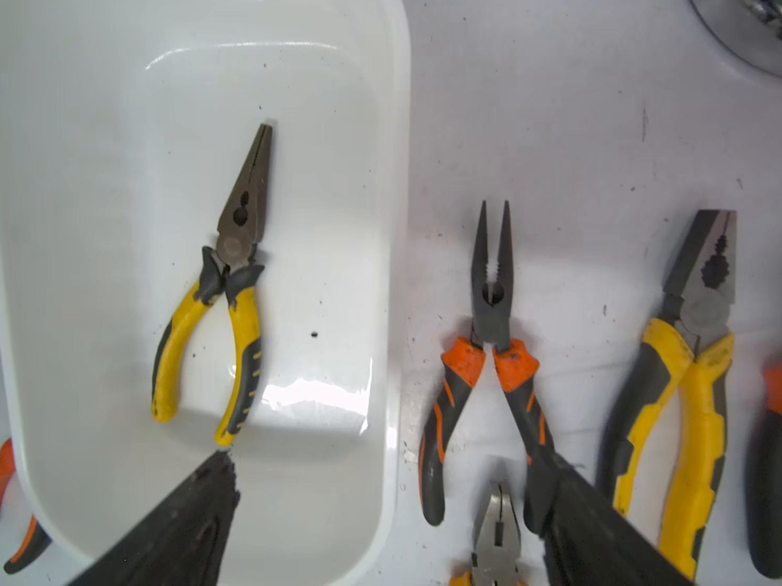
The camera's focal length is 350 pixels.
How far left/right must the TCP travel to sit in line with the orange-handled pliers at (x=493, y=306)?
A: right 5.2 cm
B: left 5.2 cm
A
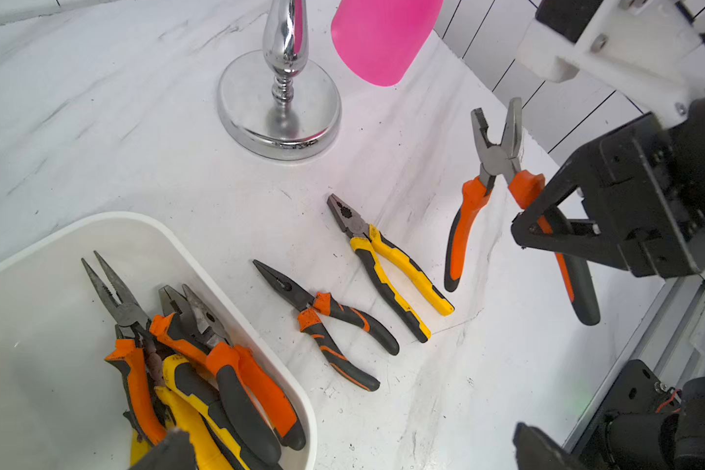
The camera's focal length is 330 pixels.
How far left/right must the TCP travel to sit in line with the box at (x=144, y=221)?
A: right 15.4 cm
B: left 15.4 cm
B
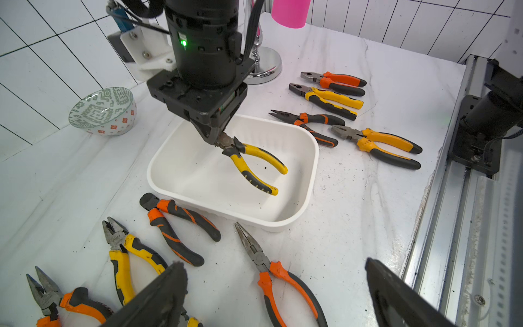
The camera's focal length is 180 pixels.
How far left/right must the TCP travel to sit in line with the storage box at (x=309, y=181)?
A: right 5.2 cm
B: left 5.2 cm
A
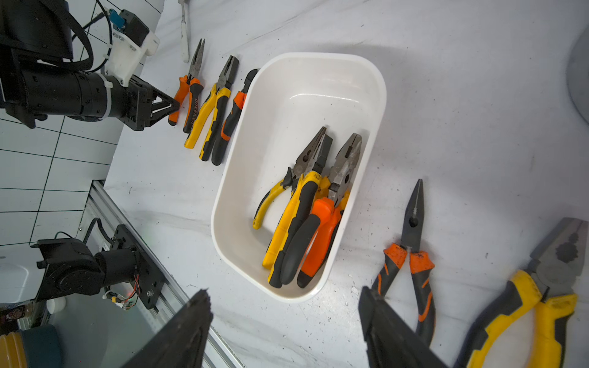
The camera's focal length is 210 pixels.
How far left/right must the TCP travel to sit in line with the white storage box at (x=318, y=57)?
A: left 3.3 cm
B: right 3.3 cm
B
